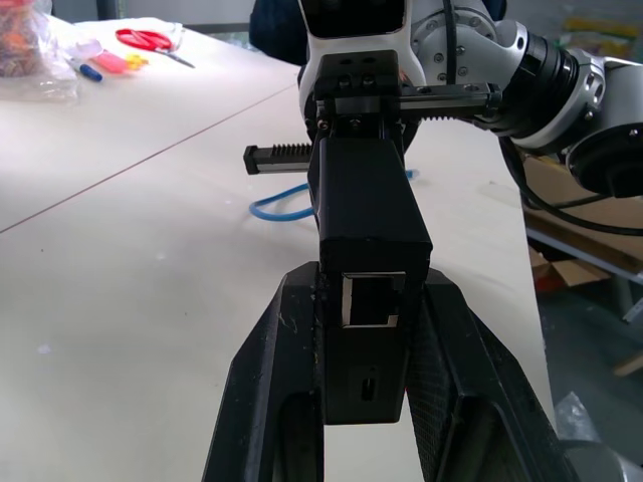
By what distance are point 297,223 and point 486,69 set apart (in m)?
0.180

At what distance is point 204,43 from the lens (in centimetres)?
71.1

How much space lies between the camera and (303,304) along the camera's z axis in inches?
2.90

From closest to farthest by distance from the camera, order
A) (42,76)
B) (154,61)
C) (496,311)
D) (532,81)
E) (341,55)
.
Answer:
(341,55) < (532,81) < (496,311) < (42,76) < (154,61)

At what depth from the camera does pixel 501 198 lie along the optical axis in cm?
46.4

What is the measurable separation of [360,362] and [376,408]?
0.049 feet

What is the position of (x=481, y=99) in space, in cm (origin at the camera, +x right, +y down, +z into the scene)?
(5.8, -5.2, 14.3)

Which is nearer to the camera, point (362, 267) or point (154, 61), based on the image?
point (362, 267)

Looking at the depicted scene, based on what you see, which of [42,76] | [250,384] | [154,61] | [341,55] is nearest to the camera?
[250,384]

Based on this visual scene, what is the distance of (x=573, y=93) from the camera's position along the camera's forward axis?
229mm

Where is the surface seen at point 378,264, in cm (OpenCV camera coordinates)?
(1.1, 0.4, 7.4)

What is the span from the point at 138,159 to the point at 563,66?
1.101ft

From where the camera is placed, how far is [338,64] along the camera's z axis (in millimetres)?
155

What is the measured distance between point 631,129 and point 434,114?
156 millimetres

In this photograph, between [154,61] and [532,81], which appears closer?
[532,81]

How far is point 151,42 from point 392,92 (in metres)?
0.608

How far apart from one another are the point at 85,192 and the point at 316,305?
0.300 meters

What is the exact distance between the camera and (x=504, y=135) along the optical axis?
10.27 inches

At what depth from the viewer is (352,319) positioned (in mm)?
79

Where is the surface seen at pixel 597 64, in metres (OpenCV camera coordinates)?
(0.166, -0.107, 0.235)

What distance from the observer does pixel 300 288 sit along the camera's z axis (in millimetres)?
78

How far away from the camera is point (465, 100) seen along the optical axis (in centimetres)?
14.4

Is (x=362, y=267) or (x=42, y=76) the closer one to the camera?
(x=362, y=267)
